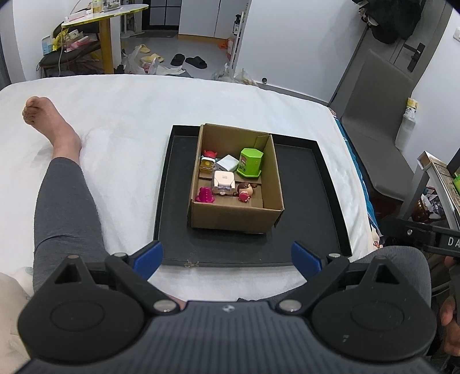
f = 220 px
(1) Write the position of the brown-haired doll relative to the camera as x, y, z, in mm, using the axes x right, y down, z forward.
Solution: 35, -6, 423
